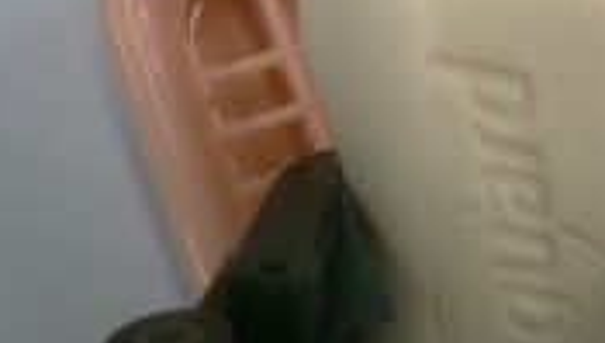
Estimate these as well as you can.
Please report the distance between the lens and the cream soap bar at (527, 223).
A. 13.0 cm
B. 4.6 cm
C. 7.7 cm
C.
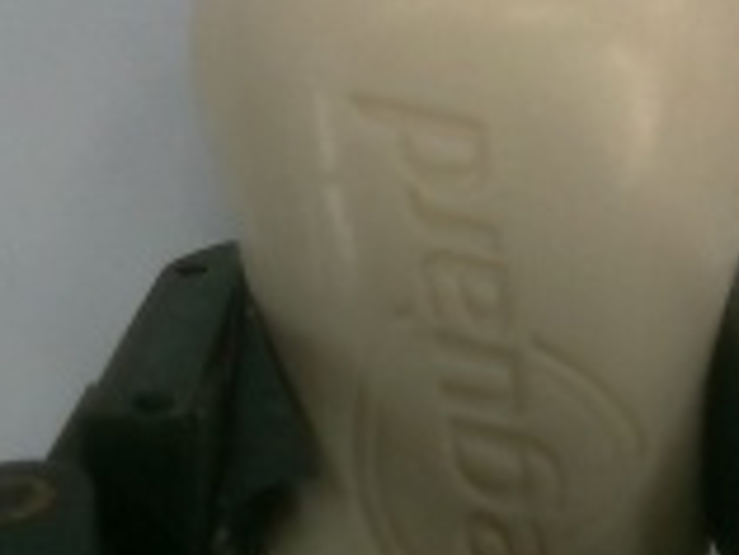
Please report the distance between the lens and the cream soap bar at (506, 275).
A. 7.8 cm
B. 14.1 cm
A.
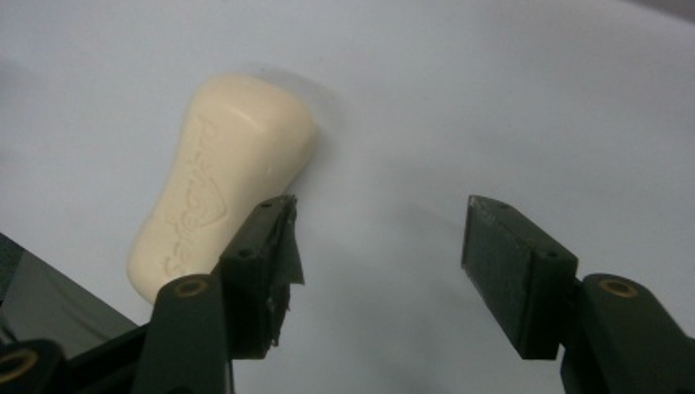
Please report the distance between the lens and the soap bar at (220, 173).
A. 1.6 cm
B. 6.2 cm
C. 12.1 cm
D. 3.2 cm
C.
